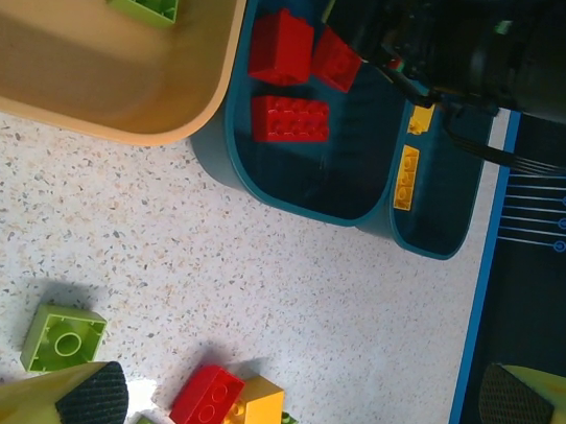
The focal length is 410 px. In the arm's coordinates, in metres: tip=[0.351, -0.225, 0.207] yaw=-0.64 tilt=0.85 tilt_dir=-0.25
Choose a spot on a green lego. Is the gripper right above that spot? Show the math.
Green lego: at (64, 335)
Spot straight below the gripper: (56, 253)
Offset right in the picture ≈ -0.006 m
Offset up in the picture ≈ -0.042 m
Picture right, in the arm's axes = (cos(yaw), sin(yaw)) = (cos(-0.64), sin(-0.64)) = (0.802, -0.597)
Picture up, in the arm's axes = (-sin(yaw), cos(yaw)) = (0.597, 0.802)
Move = offset right * picture right + offset up * picture up = -0.006 * (0.802, -0.597) + (-0.042) * (0.597, 0.802) = (-0.030, -0.030) m
Target = tip + move = (0.351, -0.225) + (-0.030, -0.030) = (0.321, -0.255) m
Distance to move = sqrt((-0.030)^2 + (-0.030)^2) = 0.042 m
Lined up (within 0.02 m)? 0.042 >= 0.02, so no
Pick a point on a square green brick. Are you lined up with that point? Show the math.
Square green brick: at (149, 5)
Spot straight below the gripper: (56, 253)
Offset right in the picture ≈ 0.054 m
Offset up in the picture ≈ 0.136 m
Picture right, in the arm's axes = (cos(yaw), sin(yaw)) = (cos(-0.64), sin(-0.64)) = (0.802, -0.597)
Picture up, in the arm's axes = (-sin(yaw), cos(yaw)) = (0.597, 0.802)
Move = offset right * picture right + offset up * picture up = 0.054 * (0.802, -0.597) + 0.136 * (0.597, 0.802) = (0.124, 0.077) m
Target = tip + move = (0.351, -0.225) + (0.124, 0.077) = (0.475, -0.148) m
Distance to move = sqrt(0.124^2 + 0.077^2) = 0.146 m
Lined up (within 0.02 m)? 0.146 >= 0.02, so no
